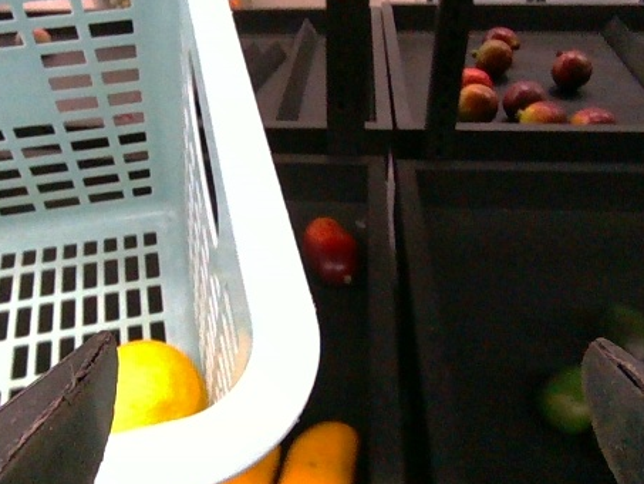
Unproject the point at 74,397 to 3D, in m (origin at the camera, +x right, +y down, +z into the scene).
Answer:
(-0.036, 0.023, 0.081)

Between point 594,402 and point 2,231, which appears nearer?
point 594,402

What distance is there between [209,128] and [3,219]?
9.92 inches

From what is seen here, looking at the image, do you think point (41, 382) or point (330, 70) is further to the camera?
point (330, 70)

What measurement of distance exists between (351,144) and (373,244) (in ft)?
0.78

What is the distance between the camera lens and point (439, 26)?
2.141 feet

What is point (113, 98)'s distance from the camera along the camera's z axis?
1.132 feet

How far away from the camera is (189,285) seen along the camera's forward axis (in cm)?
36.0

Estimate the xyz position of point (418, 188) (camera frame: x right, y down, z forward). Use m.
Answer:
(0.135, -0.075, 0.795)

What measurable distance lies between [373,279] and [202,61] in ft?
0.93

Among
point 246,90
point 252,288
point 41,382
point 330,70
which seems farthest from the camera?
point 330,70

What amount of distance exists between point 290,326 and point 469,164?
0.72 m

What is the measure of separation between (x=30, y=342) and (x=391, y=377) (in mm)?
272

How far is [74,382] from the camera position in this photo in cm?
8.2

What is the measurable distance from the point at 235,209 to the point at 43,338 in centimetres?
23.3

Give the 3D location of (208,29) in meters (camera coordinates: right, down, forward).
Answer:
(-0.048, -0.089, 0.233)

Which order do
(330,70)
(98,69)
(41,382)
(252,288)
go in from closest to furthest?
(41,382) < (252,288) < (98,69) < (330,70)

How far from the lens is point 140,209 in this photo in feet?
1.31

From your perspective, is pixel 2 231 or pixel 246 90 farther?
pixel 2 231

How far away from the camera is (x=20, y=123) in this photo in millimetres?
330

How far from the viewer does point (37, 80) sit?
1.032 feet

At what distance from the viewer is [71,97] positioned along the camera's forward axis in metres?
0.33

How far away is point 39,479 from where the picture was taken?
74 mm
